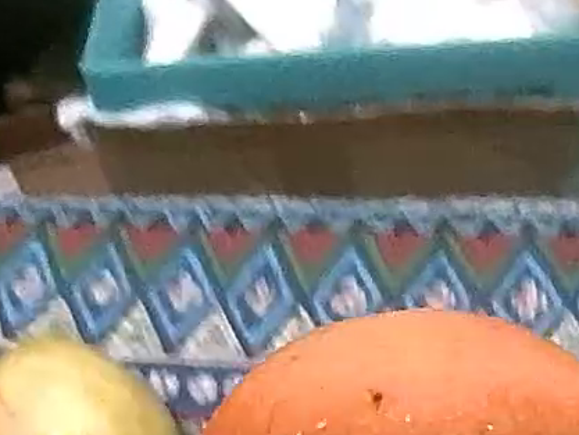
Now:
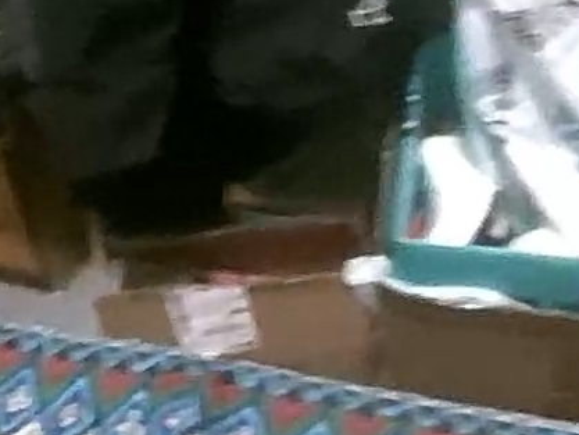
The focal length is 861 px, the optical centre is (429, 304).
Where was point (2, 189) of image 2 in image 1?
out of view
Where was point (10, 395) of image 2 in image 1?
out of view
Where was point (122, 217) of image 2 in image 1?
out of view
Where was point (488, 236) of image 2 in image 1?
[198, 60]
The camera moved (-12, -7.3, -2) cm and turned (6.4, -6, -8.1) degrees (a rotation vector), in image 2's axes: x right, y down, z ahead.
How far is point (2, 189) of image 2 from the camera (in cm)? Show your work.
Same point in image 1: out of view, so can't triangulate
Depth ≈ 86.5 cm
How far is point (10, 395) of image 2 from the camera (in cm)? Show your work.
Same point in image 1: out of view, so can't triangulate
Depth ≈ 41.9 cm
